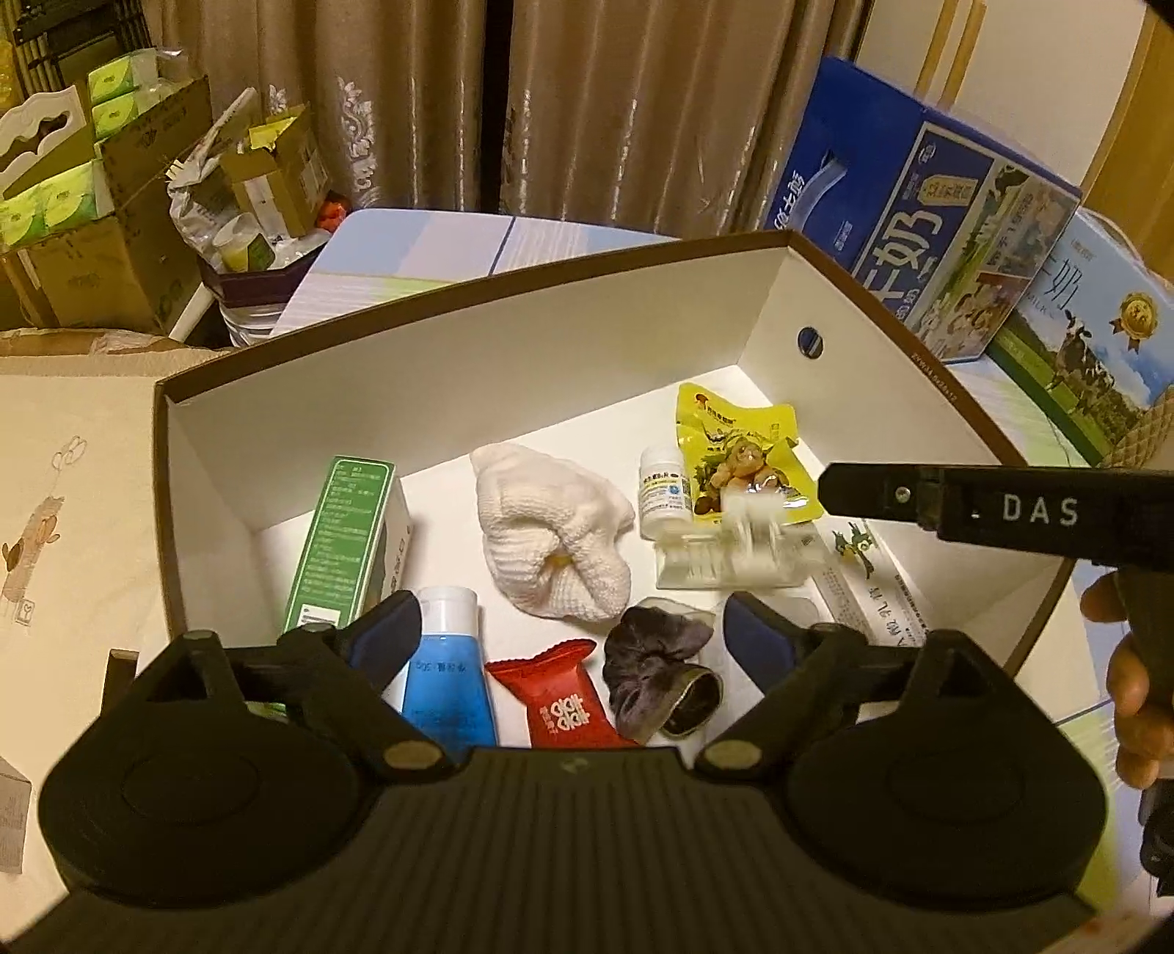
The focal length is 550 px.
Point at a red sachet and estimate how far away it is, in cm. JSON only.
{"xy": [564, 710], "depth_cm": 20.9}
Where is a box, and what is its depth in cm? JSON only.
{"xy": [939, 216], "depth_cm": 27.1}
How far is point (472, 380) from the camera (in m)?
0.260
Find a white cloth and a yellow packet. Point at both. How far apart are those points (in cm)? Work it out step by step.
White cloth: pixel (552, 518), depth ≈ 22.4 cm
Yellow packet: pixel (735, 448), depth ≈ 31.5 cm
Difference across the image ≈ 10.9 cm
Depth difference = 31.5 − 22.4 = 9.1 cm
Total distance = √(difference across the image² + depth difference²) = √(10.9² + 9.1²) = 14.2 cm
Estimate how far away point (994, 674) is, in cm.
6.8
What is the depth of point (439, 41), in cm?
96.3
